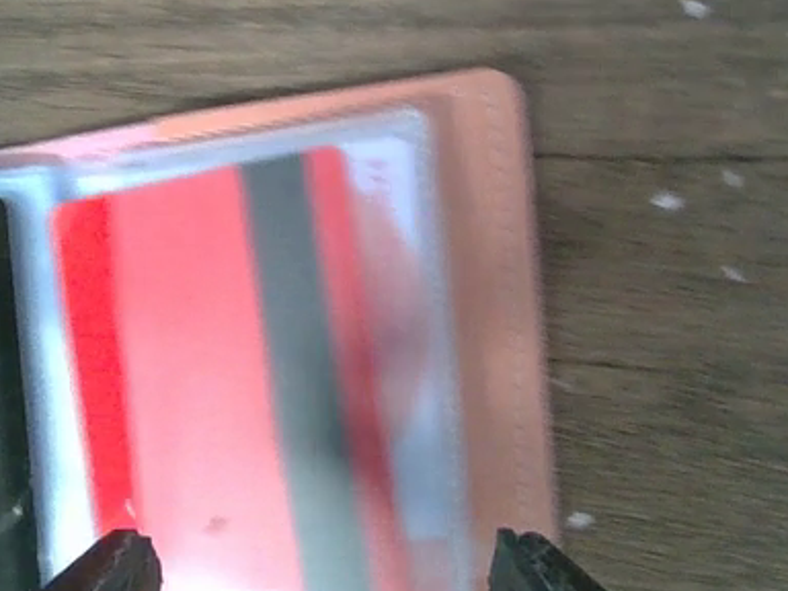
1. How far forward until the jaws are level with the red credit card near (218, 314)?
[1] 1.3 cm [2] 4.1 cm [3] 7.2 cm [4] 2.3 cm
[2]
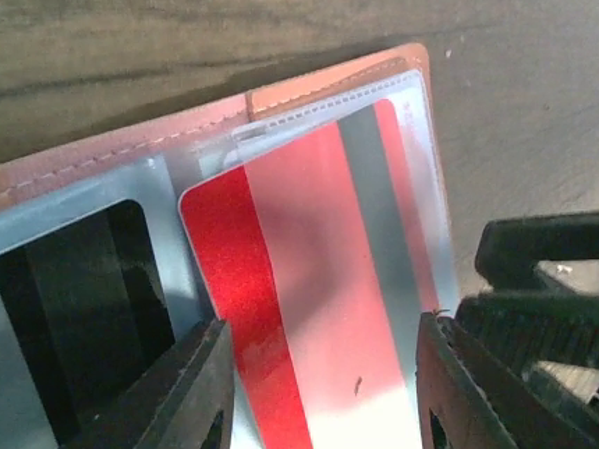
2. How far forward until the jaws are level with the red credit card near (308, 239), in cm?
1.9 cm
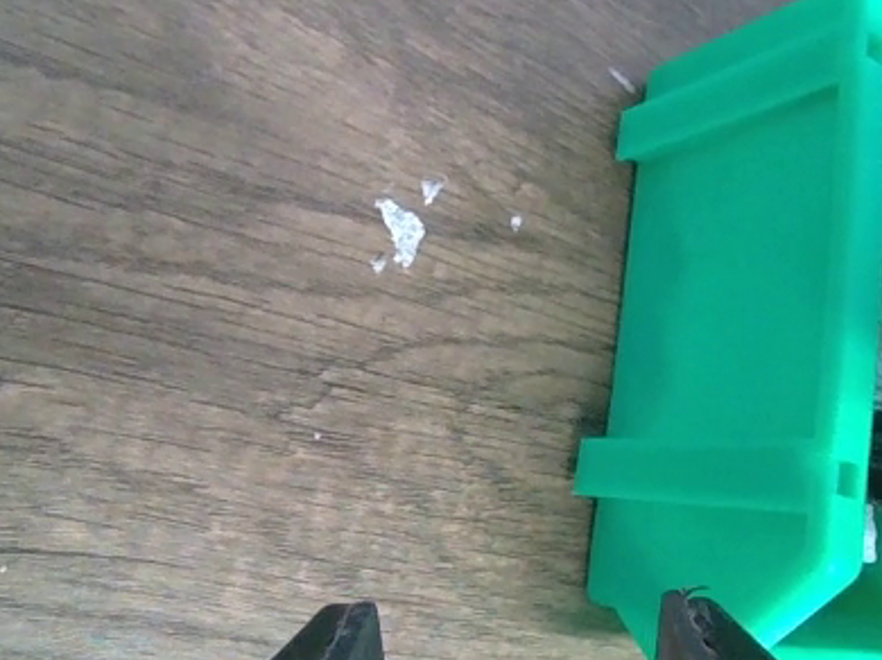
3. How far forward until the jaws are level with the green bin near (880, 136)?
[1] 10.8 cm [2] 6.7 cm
[1]
